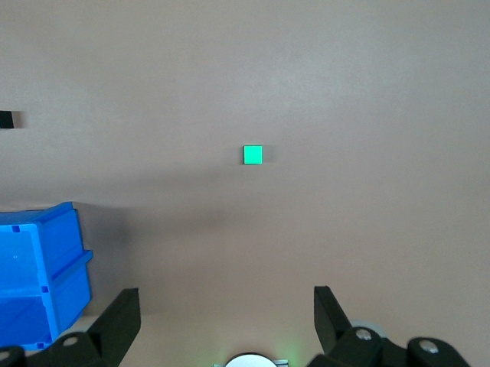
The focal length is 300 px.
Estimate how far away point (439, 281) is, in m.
0.664
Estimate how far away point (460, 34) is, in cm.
55.1
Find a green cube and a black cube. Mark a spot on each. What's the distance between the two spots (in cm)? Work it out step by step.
Green cube: at (253, 154), depth: about 59.1 cm
Black cube: at (6, 119), depth: about 60.1 cm
Gap in the image plane: about 51.0 cm
Depth gap = 60.1 - 59.1 = 1.0 cm
Distance = sqrt(gap in the image plane^2 + depth gap^2) = sqrt(51.0^2 + 1.0^2) = 51.0 cm
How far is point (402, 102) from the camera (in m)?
0.582
